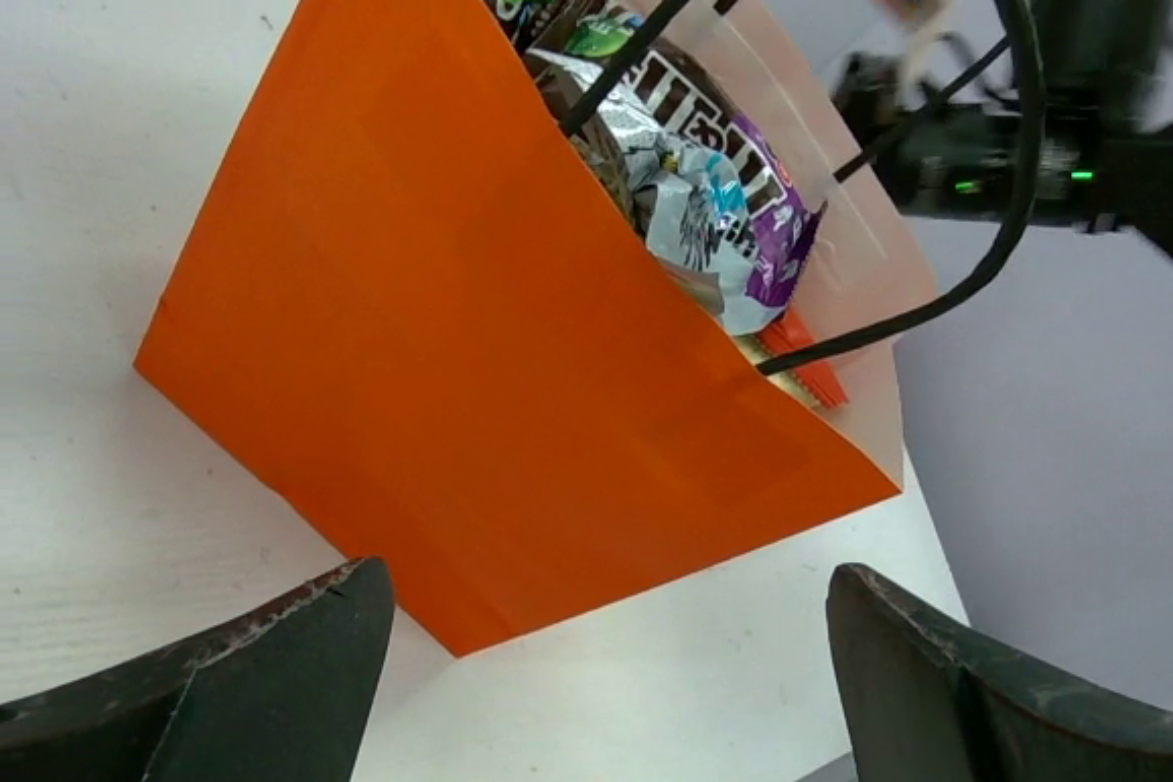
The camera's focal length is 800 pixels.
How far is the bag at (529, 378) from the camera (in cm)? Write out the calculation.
True span: about 20.4 cm
Edges: (238, 128), (735, 556)
Span in pixels = sqrt((735 - 238)^2 + (556 - 128)^2) = 656 px
Depth = focal length * true span / span in pixels = 800 * 20.4 / 656 = 24.9 cm
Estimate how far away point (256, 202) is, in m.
0.252
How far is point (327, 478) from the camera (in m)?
0.347
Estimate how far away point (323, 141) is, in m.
0.222
